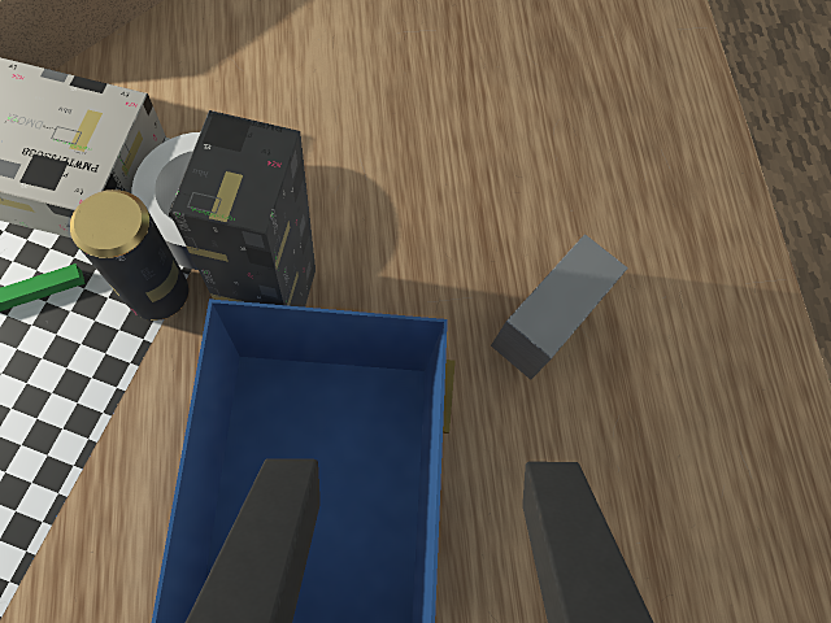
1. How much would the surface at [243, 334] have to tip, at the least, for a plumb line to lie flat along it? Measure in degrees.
0°.
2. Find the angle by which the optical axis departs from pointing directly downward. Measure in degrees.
21°.
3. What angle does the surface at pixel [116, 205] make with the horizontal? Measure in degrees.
0°.
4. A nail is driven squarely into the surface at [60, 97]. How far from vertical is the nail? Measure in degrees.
0°.
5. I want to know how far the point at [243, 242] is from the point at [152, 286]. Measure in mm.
153 mm.
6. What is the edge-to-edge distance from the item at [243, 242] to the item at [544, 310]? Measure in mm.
168 mm.
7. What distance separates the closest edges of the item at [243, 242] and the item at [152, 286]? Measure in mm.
42 mm.
